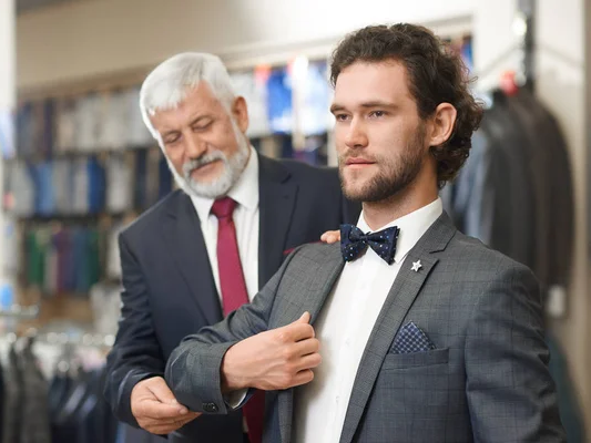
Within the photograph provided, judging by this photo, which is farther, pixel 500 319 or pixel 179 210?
pixel 179 210

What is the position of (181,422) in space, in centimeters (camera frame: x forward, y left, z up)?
(162, 21, -37)

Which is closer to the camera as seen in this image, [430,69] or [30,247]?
[430,69]

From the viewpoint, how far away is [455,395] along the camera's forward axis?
4.23ft

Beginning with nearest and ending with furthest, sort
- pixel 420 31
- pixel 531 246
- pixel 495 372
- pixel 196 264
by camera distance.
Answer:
pixel 495 372
pixel 420 31
pixel 196 264
pixel 531 246

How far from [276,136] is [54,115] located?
217 centimetres

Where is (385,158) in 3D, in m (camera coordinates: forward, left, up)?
(1.39, -0.14, 0.10)

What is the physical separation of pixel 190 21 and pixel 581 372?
3.44 meters

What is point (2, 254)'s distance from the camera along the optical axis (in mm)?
4272

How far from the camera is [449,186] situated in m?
4.01

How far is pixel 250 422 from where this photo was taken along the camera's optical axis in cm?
181

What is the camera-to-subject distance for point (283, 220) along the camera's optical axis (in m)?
1.96

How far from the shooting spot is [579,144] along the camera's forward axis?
4.03m

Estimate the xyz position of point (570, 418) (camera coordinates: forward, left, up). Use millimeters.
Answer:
(3757, -1155, -827)

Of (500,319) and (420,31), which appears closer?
(500,319)

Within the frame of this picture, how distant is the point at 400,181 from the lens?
140cm

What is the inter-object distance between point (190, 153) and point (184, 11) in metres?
4.33

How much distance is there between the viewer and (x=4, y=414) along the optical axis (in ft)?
10.1

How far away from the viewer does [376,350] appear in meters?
1.34

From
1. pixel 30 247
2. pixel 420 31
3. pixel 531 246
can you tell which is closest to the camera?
pixel 420 31

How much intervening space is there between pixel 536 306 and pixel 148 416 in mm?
741

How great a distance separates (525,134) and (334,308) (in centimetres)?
262

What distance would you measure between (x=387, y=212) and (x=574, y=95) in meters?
2.88
